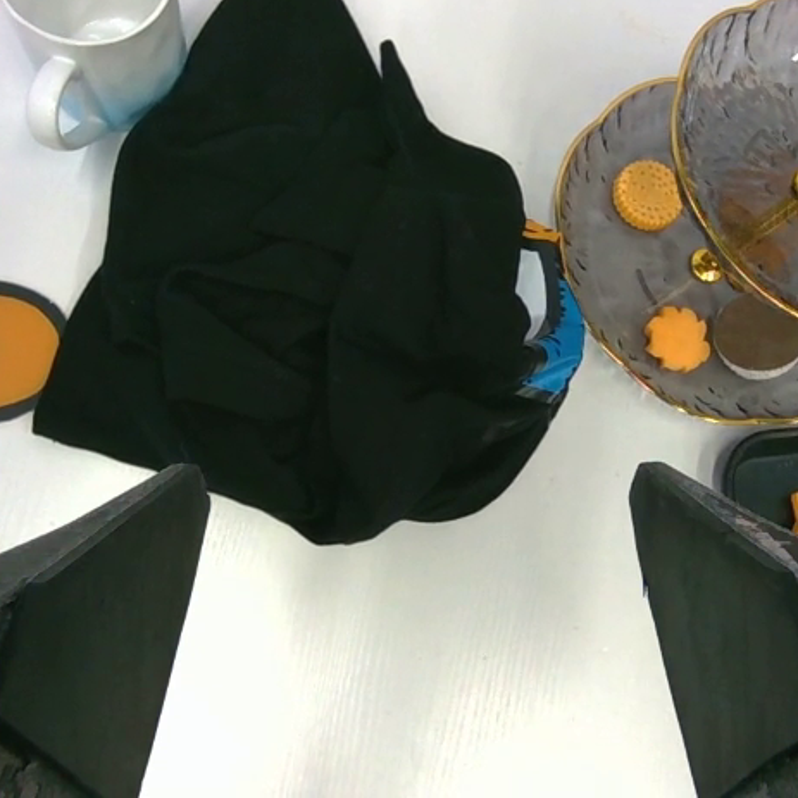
Compared to the white mug, is the round cookie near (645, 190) more to the left or to the right in this photo?
Options: right | left
-> right
I'm trying to figure out the layout here. Is the white mug on the left or the right of the black cloth near (295, 354) in the photo?
Options: left | right
-> left
The round cookie doesn't move. Which direction in the frame, up or down, does the white mug have to travel to reach it?
Options: down | up
-> down
If the gripper travels 600 mm the way it's pointing, do its fingertips stop short of the point level with the white mug?
Options: No | Yes
-> No
Toward the white mug in the image: is the black cloth near (295, 354) moved up or down?
Options: down | up
-> up
Is 720 mm forward too far, in the sense that the gripper's fingertips would go past the round cookie?
Options: Yes | No
-> Yes
